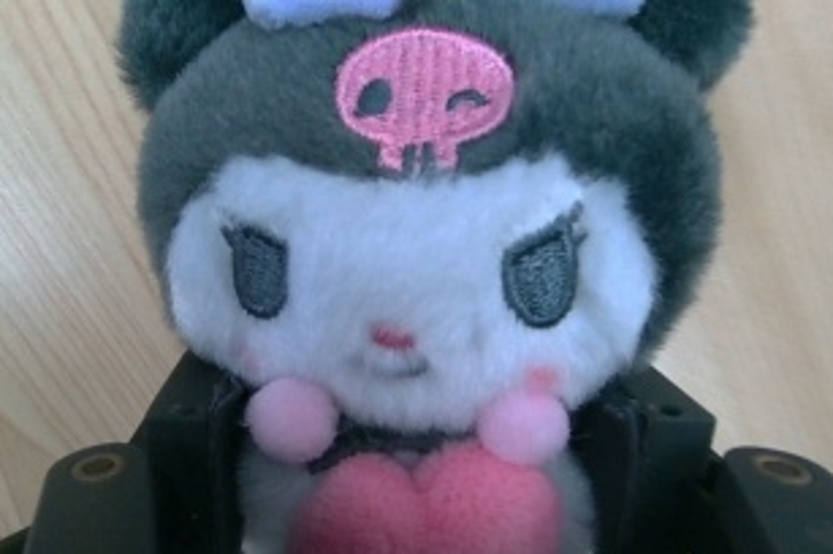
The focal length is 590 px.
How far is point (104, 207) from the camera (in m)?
0.16
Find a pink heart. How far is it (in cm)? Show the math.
Position in the image: (421, 547)
Edges: (288, 548), (554, 548)
Span in the image = 554 - 288 = 266 px
Actual span ≈ 3.2 cm
Distance from the camera = focal length × actual span / span in the image = 590 × 3.2 / 266 = 7.1 cm
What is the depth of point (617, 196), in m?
0.07
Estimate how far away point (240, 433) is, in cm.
8.1
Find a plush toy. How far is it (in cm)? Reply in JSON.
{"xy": [516, 291], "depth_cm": 6.8}
